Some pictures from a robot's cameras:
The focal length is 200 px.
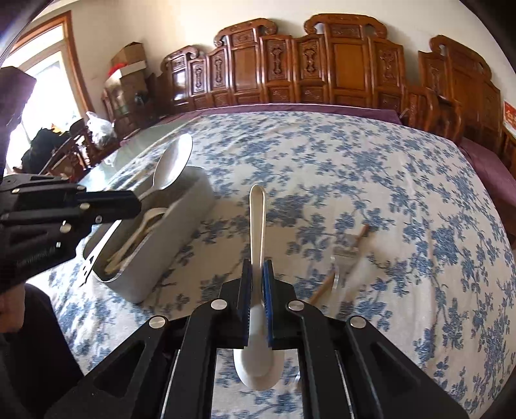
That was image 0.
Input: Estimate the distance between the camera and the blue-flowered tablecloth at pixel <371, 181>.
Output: 27.5 cm
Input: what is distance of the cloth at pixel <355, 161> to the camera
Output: 32.1 cm
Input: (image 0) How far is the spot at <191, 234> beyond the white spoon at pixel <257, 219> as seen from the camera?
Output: 12.2 cm
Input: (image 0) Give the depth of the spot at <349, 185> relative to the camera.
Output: 27.7 cm
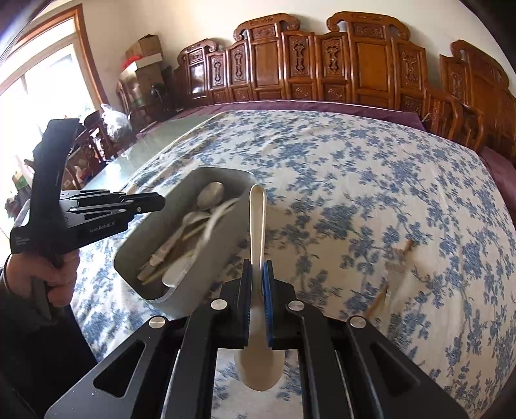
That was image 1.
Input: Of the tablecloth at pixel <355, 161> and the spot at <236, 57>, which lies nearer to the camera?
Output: the tablecloth at pixel <355, 161>
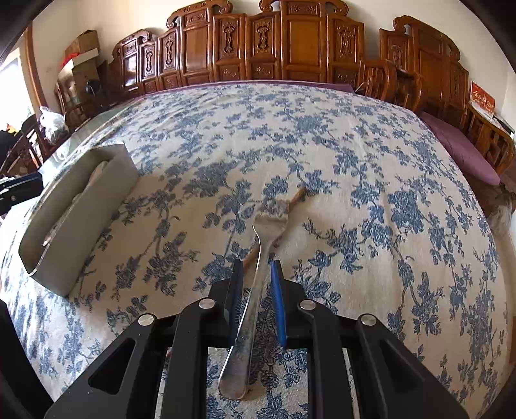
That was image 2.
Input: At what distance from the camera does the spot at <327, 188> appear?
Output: 20.1 cm
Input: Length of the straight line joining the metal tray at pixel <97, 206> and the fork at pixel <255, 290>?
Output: 19.4 cm
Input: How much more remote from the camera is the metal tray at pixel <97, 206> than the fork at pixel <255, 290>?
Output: 3.3 cm
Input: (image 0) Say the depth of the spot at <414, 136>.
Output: 38.0 cm
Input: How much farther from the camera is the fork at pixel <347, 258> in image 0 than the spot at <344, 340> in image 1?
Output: 13.3 cm
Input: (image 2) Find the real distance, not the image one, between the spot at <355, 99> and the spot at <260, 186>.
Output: 42.6 cm
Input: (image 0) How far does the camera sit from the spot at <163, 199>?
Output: 33.0 cm
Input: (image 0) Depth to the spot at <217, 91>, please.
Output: 130.4 cm
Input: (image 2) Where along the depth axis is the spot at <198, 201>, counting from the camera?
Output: 20.1 cm
